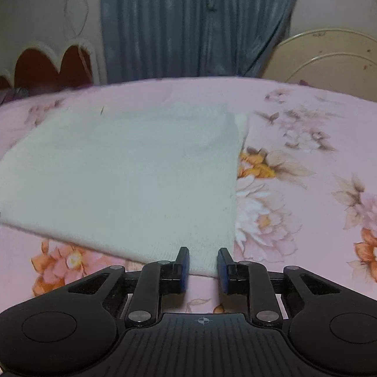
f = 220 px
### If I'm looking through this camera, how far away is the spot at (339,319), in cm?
About 4.5 cm from the camera.

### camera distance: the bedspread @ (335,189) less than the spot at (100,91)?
yes

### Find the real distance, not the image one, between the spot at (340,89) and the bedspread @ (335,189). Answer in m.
Roughly 1.623 m in a straight line.

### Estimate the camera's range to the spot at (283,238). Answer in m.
The camera is 0.168 m from the spot at (283,238).

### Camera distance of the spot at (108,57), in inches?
Estimated at 52.5 in.

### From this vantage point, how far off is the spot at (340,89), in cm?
The camera is 123.9 cm from the spot at (340,89).

